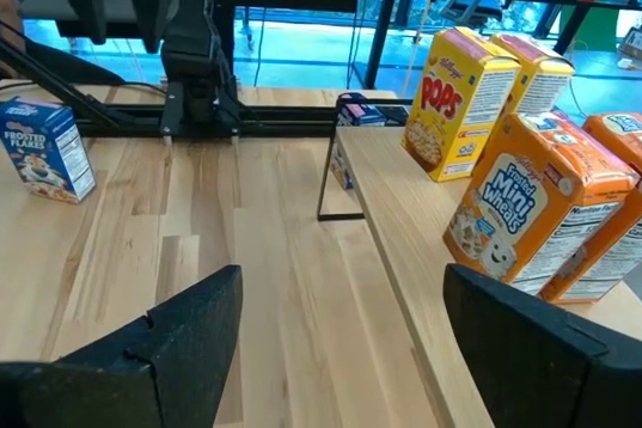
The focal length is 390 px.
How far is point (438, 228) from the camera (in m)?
0.339
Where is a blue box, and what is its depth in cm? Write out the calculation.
Position in the image: (36, 128)
Opposite edges: (24, 98), (70, 201)
Size in pixels = sqrt((70 - 24)^2 + (201 - 98)^2) = 113 px
Real size ≈ 13.1 cm
Distance from the camera = focal length * real size / size in pixels = 390 * 13.1 / 113 = 45.2 cm
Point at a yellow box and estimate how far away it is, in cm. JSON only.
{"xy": [546, 73], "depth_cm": 32.0}
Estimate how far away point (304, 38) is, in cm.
325.2
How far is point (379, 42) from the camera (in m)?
2.590
